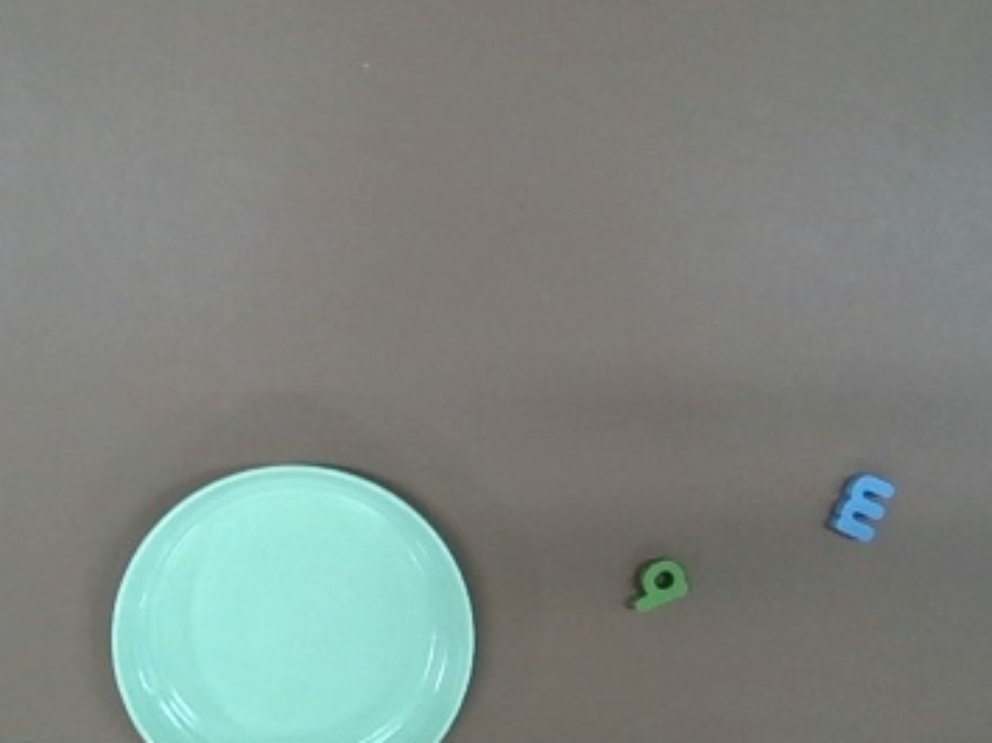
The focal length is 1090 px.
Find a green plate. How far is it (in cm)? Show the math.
Pixel: (294, 613)
Edges: (113, 639), (473, 639)
Span in the image = 473 - 113 = 360 px
Physical span ≈ 20.0 cm
Distance = focal length · physical span / span in the image = 1090 · 20.0 / 360 = 60.6 cm
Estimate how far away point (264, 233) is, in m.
0.599
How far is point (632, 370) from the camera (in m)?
0.619
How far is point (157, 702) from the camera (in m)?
0.610
